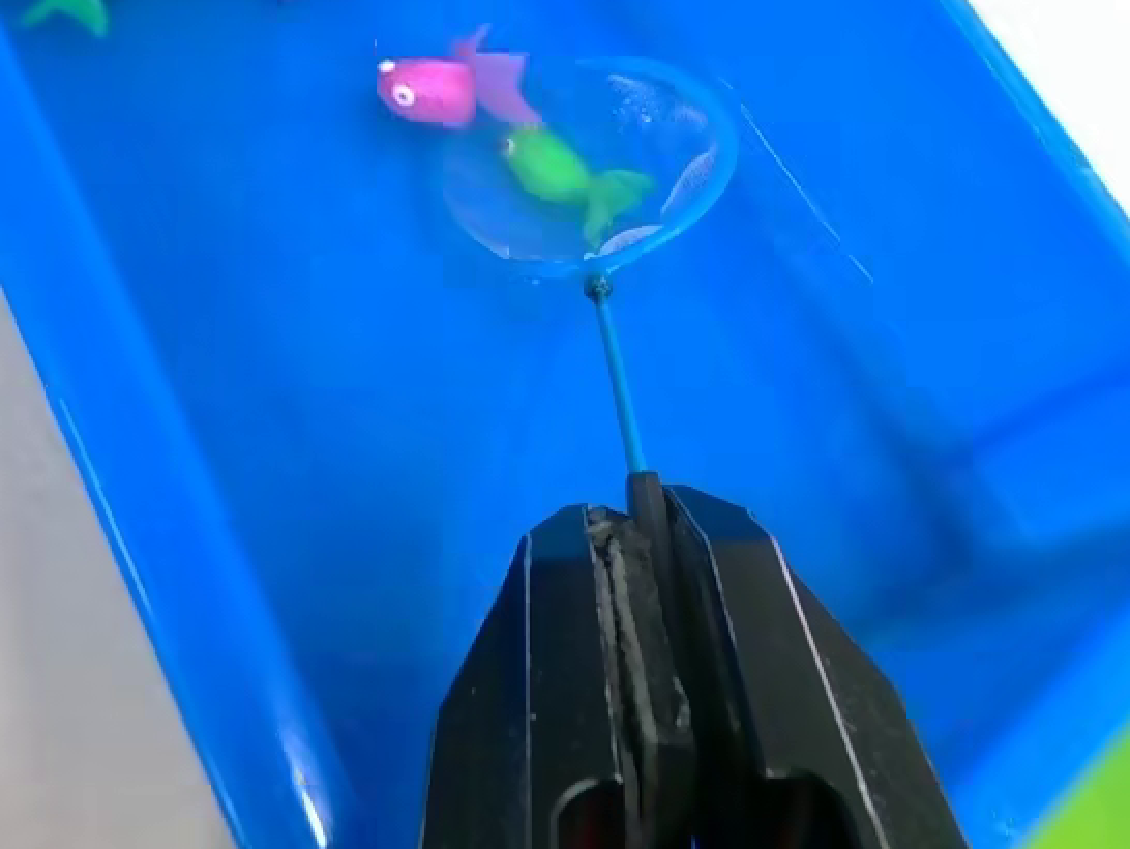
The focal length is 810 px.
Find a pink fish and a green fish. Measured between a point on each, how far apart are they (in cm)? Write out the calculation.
Pink fish: at (425, 92), depth ≈ 17.6 cm
Green fish: at (545, 164), depth ≈ 18.0 cm
Gap in the image plane ≈ 3.0 cm
Depth gap = 18.0 - 17.6 = 0.4 cm
Distance = √(gap in the image plane² + depth gap²) = √(3.0² + 0.4²) = 3.0 cm
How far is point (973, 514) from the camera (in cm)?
19.0
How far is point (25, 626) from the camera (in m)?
0.134
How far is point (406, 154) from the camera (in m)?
0.180
